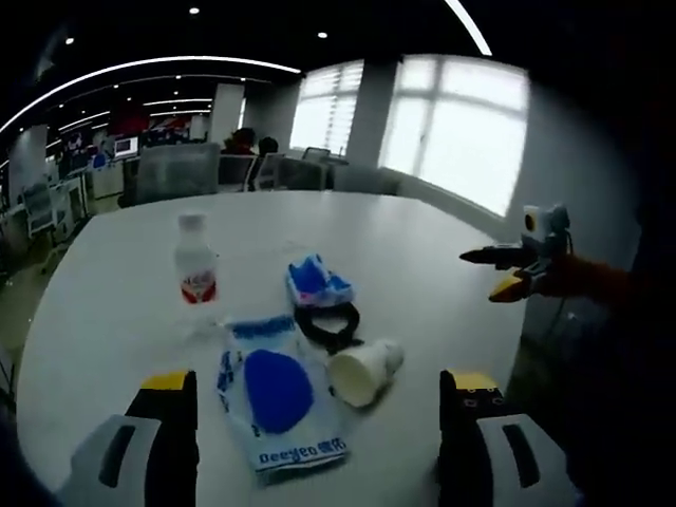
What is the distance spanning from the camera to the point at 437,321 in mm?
406

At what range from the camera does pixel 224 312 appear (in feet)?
1.107

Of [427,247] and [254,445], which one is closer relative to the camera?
[254,445]

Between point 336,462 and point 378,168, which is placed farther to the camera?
point 378,168

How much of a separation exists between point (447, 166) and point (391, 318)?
2378mm

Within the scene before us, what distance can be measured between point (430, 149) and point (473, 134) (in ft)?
1.937

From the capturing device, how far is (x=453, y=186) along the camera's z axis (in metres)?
2.040

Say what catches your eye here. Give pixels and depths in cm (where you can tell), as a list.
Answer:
- blue-printed packet (277,393): 22.7 cm
- table (95,306)
- black cable coil (325,323)
- tipped paper cup (362,372): 22.6 cm
- blue pouch (314,284): 39.6 cm
- water bottle (194,263)

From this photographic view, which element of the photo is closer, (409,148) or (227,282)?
(227,282)

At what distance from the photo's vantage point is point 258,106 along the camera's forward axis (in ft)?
16.564

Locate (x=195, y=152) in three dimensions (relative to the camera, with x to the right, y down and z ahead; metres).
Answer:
(-0.665, -0.586, 0.878)

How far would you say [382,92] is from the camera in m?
2.353

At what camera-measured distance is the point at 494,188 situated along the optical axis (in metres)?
1.657

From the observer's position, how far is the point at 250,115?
5.299 m

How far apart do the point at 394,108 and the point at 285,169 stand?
6.237 feet

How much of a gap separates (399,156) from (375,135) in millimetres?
519

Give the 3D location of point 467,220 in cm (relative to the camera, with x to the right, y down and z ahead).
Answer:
(145.8, -50.8, 197.7)

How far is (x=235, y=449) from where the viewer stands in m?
0.164
